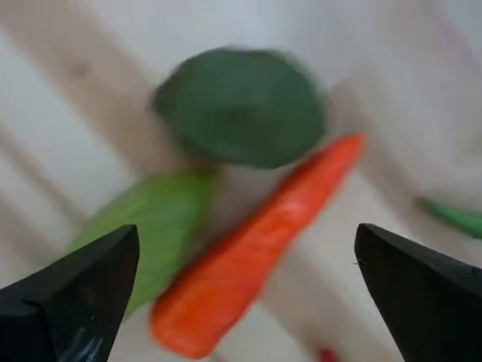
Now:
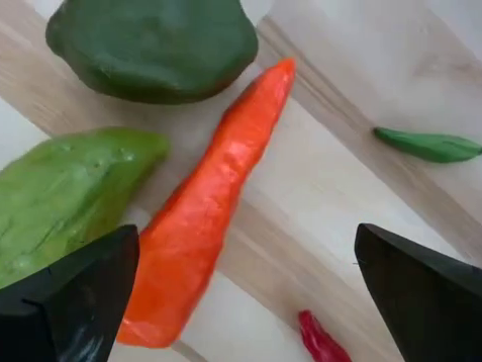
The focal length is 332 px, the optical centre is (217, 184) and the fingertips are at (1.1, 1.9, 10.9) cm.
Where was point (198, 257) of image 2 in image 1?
[240, 289]
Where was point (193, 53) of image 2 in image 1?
[272, 140]
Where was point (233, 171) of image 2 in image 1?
[287, 224]
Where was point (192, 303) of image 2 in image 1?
[228, 327]
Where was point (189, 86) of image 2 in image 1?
[263, 165]
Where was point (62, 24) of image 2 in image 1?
[166, 98]
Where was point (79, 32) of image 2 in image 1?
[179, 113]
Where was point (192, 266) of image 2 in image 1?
[233, 296]
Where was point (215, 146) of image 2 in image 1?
[275, 203]
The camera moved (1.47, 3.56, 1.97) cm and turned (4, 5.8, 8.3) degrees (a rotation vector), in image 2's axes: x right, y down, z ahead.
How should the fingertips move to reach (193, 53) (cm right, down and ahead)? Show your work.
Same point in image 1: (272, 140)
Lens distortion: small
Without the rotation = (272, 140) rotated by (-4, -5.8, -8.3) degrees = (233, 159)
Shift in y = 159 - 53 = 106 px
Pixels from centre = 159 - 184 = -25 px
Depth = (focal length * move down - pixels from centre * move ahead) / shift = (332 * 3.56 - (-25) * 1.97) / 106 = (1181.92 - (-49.25)) / 106 = 1231.17 / 106 = 11.6 cm
Right of the camera = (x - centre x) * depth / focal length = (193 - 217) * 11.6 / 332 = -0.8 cm
Down from the camera = (y - centre y) * depth / focal length = (53 - 184) * 11.6 / 332 = -4.6 cm
From the fingertips = (right, down, depth) - fingertips = (-0.8, -4.6, 11.6) - (1.1, 1.9, 10.9) = (-1.9, -6.5, 0.7) cm
If I closed now, would that point be between the fingertips? no
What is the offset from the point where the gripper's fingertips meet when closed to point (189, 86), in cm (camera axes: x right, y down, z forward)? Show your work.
Same point in image 1: (263, 165)
Lens distortion: small
Without the rotation = (263, 165) rotated by (-4, -5.8, -8.3) degrees = (228, 184)
Shift in y = 184 - 86 = 98 px
Pixels from centre = 184 - 184 = 0 px
Depth = (focal length * move down - pixels from centre * move ahead) / shift = (332 * 3.56 - 0 * 1.97) / 98 = (1181.92 - 0) / 98 = 1181.92 / 98 = 12.1 cm
Right of the camera = (x - centre x) * depth / focal length = (189 - 217) * 12.1 / 332 = -1.0 cm
Down from the camera = (y - centre y) * depth / focal length = (86 - 184) * 12.1 / 332 = -3.6 cm
From the fingertips = (right, down, depth) - fingertips = (-1.0, -3.6, 12.1) - (1.1, 1.9, 10.9) = (-2.1, -5.5, 1.2) cm
If I closed now, would that point be between the fingertips? no
